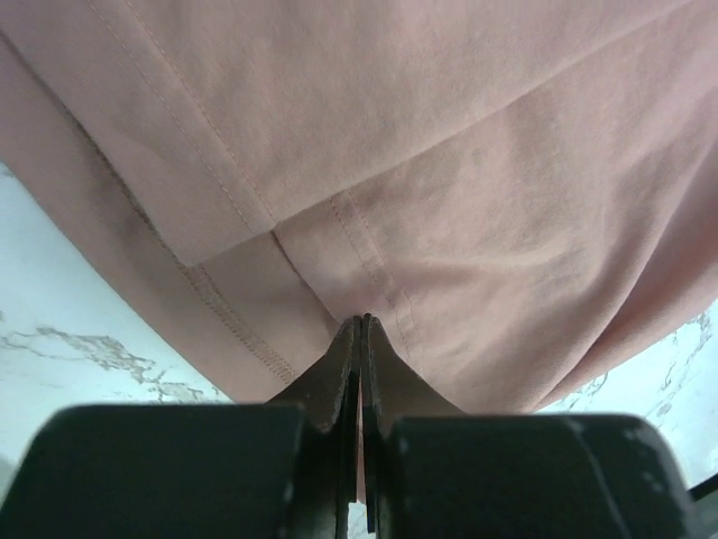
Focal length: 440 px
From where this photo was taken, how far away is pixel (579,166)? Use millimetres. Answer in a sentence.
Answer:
The camera sees pixel (579,166) at a depth of 152 mm.
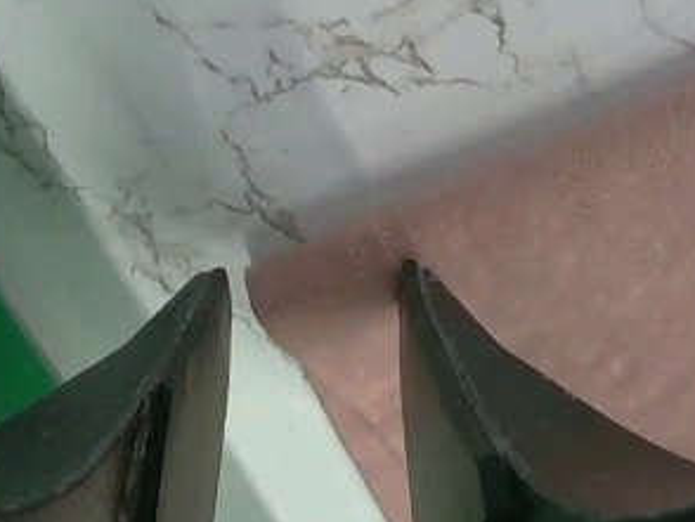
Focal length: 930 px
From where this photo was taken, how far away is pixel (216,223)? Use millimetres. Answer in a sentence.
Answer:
The camera sees pixel (216,223) at a depth of 160 mm.
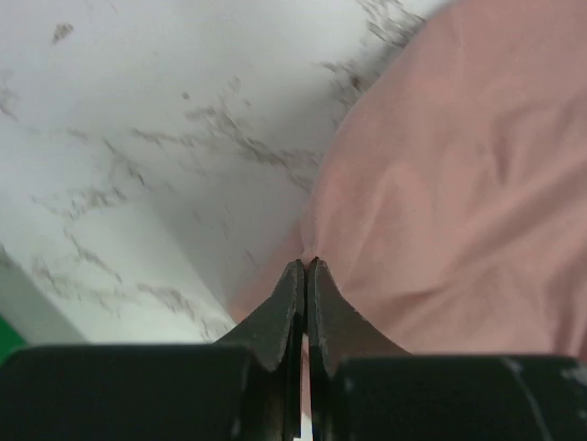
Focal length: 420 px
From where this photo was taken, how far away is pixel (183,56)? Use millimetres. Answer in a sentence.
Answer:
The camera sees pixel (183,56) at a depth of 212 mm.
